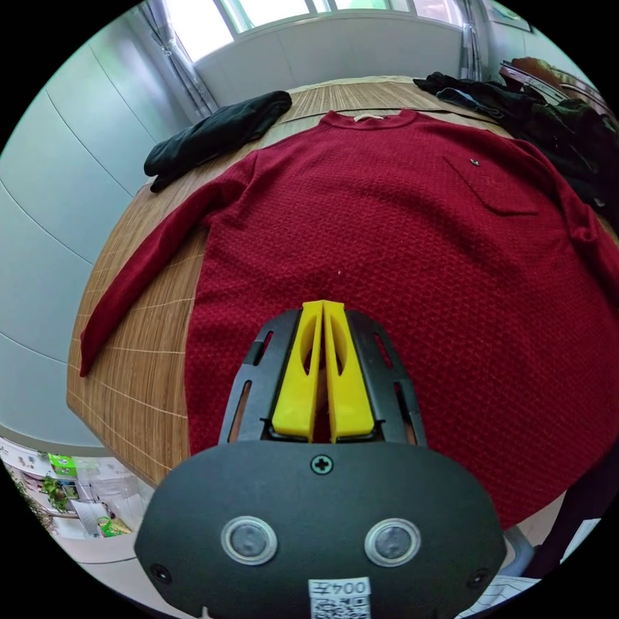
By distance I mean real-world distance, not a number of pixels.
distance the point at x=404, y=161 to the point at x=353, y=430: 29.8 centimetres
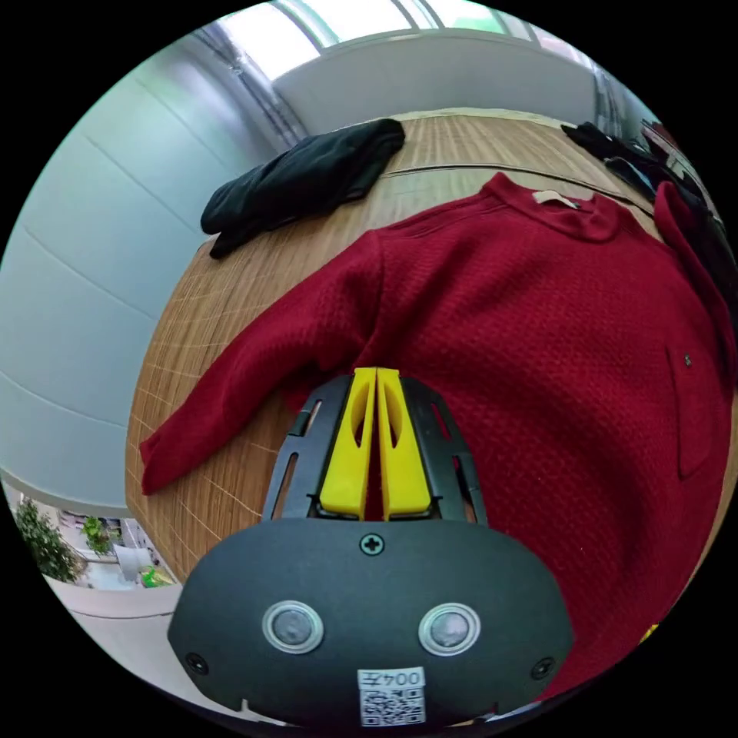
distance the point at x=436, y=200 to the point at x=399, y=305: 19.1 centimetres
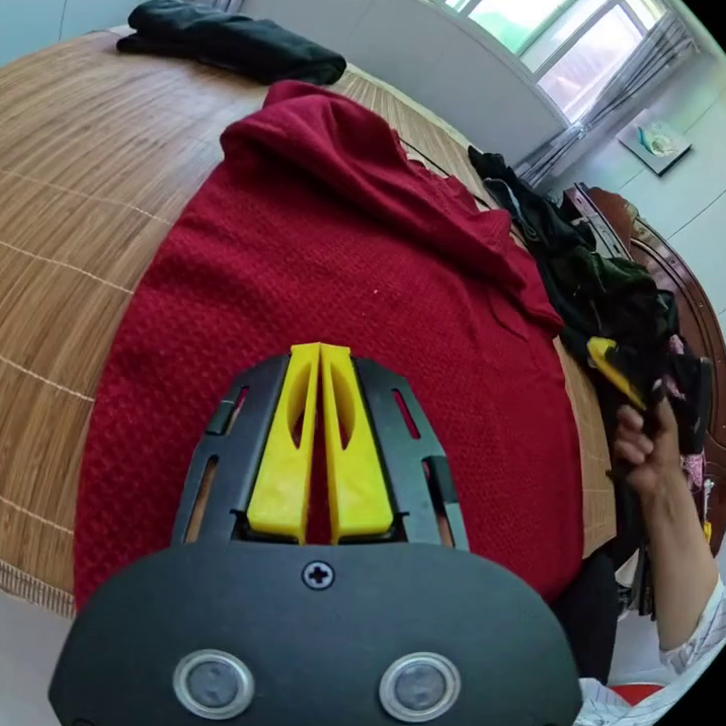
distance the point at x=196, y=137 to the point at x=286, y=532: 34.3 centimetres
